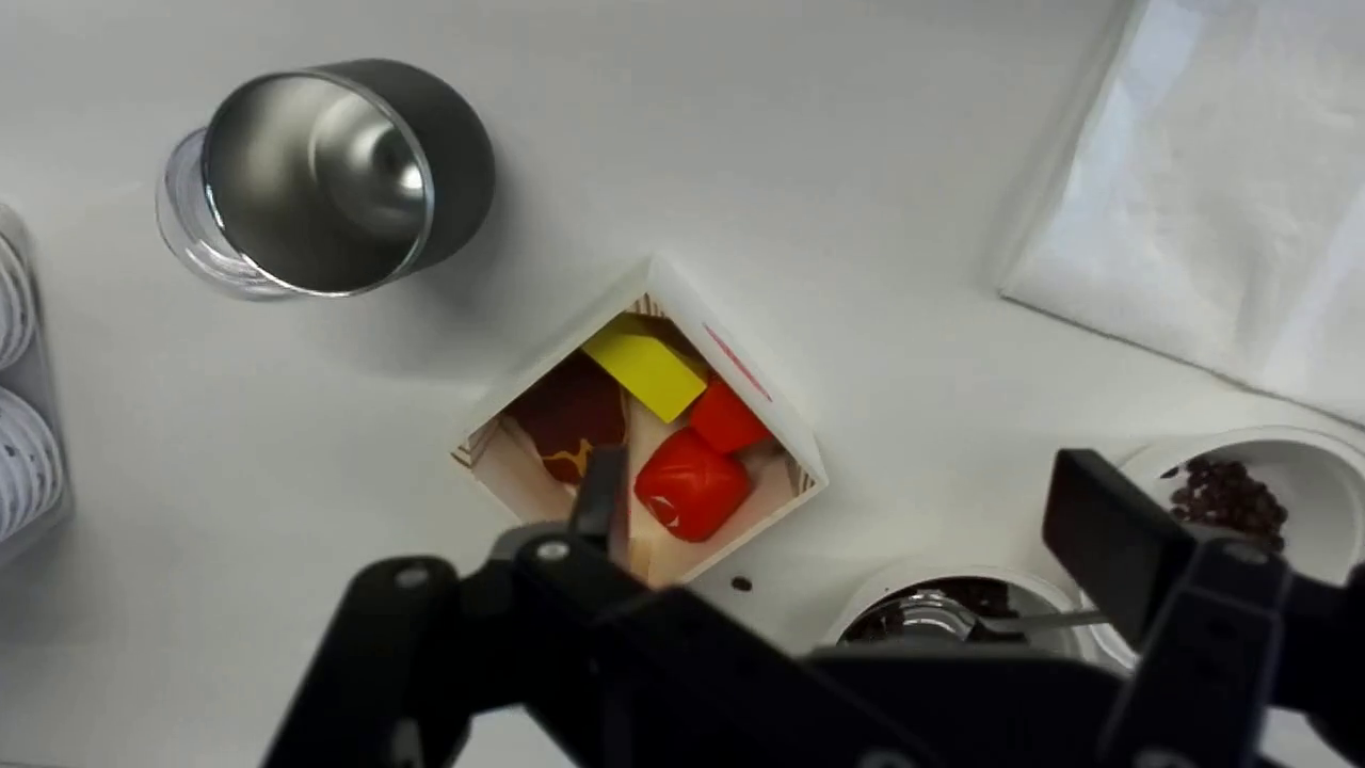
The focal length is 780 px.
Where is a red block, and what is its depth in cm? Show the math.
Location: (689, 481)
Opposite edges: (656, 451), (727, 517)
Size in pixels = sqrt((727 - 656)^2 + (517 - 451)^2) = 97 px
True size ≈ 4.8 cm
Distance = focal length * true size / size in pixels = 780 * 4.8 / 97 = 38.6 cm
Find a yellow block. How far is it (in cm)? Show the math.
Location: (661, 377)
Opposite edges: (605, 326), (692, 402)
Size in pixels = sqrt((692 - 605)^2 + (402 - 326)^2) = 116 px
True size ≈ 5.6 cm
Distance = focal length * true size / size in pixels = 780 * 5.6 / 116 = 37.7 cm
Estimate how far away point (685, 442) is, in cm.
39.1
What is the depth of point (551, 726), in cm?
11.3
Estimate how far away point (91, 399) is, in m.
0.427
